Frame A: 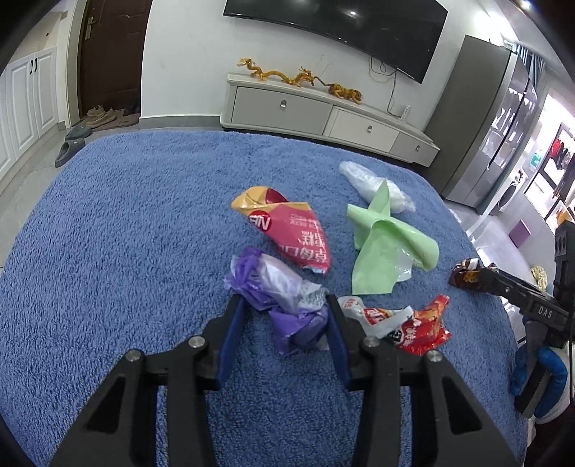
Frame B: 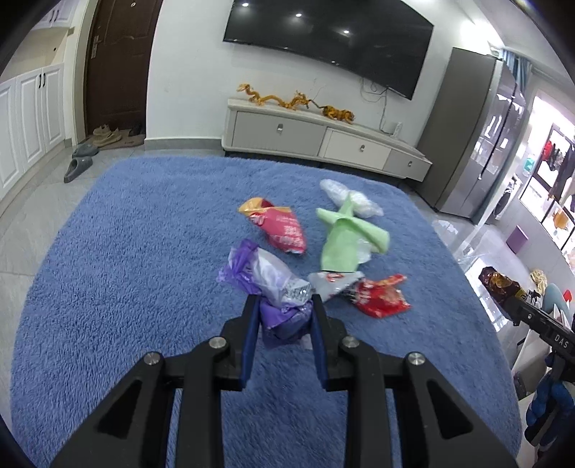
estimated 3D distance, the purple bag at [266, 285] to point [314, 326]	3.5 centimeters
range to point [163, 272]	17.5 centimeters
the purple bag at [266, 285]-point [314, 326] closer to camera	point [314, 326]
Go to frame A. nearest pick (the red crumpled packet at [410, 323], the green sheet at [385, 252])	the red crumpled packet
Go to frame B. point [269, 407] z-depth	11.8 centimeters
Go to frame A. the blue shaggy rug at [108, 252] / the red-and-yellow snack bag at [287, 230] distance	13.0 centimeters
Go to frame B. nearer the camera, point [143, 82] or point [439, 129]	point [143, 82]
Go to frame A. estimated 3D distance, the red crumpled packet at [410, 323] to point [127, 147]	33.8 centimeters
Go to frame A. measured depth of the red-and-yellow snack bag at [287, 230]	13.6 centimeters
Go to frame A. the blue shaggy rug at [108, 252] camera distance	12.1 centimeters
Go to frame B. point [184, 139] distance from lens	135.0 centimeters
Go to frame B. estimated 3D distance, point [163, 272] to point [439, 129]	235.7 centimeters
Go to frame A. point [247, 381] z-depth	9.8 centimeters
